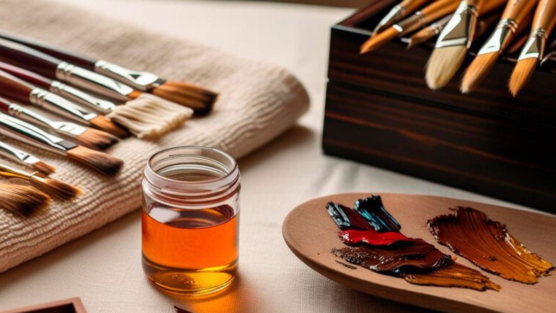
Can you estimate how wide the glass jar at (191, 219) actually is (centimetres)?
Around 4.9 centimetres
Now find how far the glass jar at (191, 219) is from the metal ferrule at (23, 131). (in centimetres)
Around 14.4 centimetres
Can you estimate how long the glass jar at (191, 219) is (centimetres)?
Around 7.5 centimetres
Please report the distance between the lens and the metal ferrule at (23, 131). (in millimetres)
Around 747 millimetres
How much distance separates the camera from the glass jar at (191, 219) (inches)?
Around 25.8 inches
